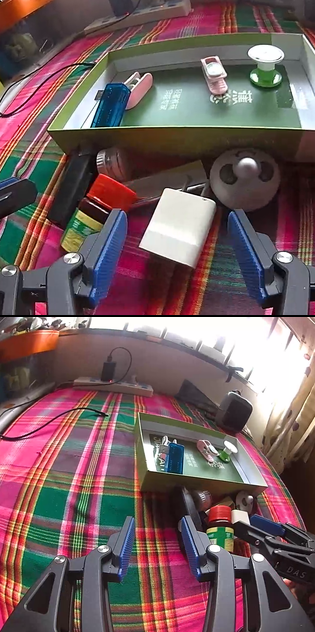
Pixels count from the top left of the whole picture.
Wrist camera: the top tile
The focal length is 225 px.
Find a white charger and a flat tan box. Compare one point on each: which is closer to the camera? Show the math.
White charger: at (178, 230), depth ≈ 11.8 cm
Flat tan box: at (173, 177), depth ≈ 15.4 cm
Depths: 11.8 < 15.4
Closer: white charger
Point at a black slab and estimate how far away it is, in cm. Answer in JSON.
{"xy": [71, 185], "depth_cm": 15.1}
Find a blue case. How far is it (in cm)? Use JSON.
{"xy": [111, 104], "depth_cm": 19.7}
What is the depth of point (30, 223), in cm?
16.7
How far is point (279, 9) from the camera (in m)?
0.36
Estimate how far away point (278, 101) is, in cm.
18.6
